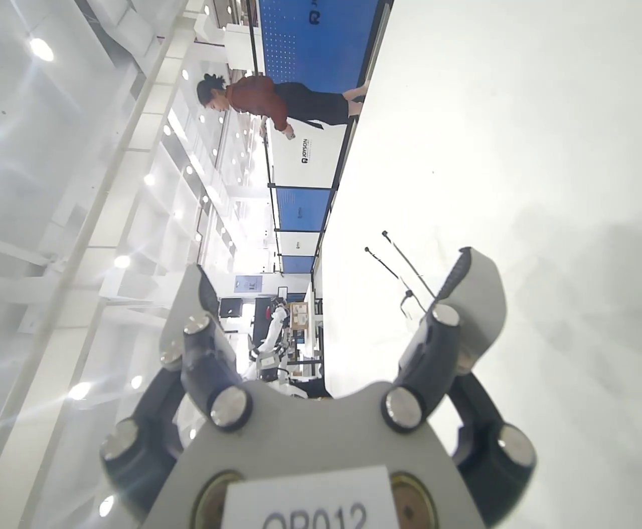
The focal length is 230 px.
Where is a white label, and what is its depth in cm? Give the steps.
Position in the image: (355, 498)
Opposite edges: (226, 497), (392, 497)
Size in pixels = 392 - 226 = 166 px
Actual size ≈ 3.1 cm
Depth = focal length × actual size / size in pixels = 230 × 3.1 / 166 = 4.3 cm
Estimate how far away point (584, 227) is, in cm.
10.3
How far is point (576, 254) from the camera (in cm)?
10.6
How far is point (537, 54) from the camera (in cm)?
12.6
